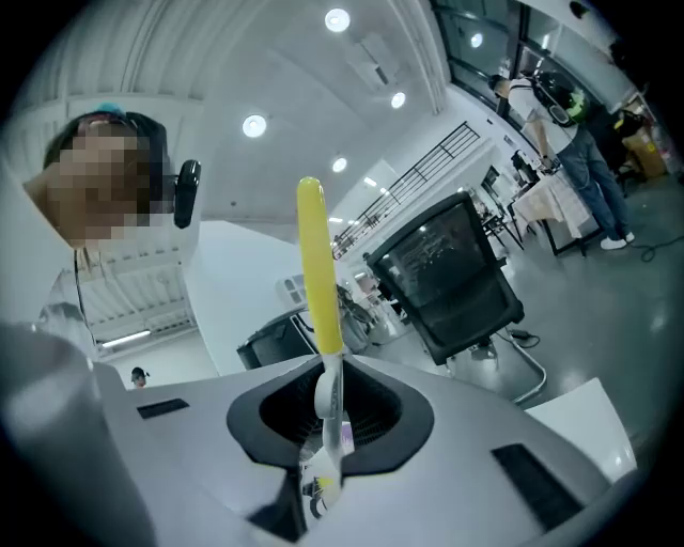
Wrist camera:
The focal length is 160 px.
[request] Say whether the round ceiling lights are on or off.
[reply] They are on.
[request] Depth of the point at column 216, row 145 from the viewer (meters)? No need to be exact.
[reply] ~2.7 meters.
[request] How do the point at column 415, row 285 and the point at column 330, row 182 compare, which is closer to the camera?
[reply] The point at column 415, row 285.
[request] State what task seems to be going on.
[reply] A tool with a yellow handle seems to be being held or handled with the gripper.
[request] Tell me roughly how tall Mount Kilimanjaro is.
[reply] Mount Kilimanjaro is about 5,895 metres tall.
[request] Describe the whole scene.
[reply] A fisheye view shows a large, bright indoor space with a white ceiling, round lights and a railed upper level. An upright yellow-handled tool is in the middle, with a black mesh-backed office chair behind it. A person with a blurred face is close by on the left, and another person wearing a backpack stands by a cloth-covered table at the upper right.
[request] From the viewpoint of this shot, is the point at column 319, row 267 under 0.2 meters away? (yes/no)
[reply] Yes.
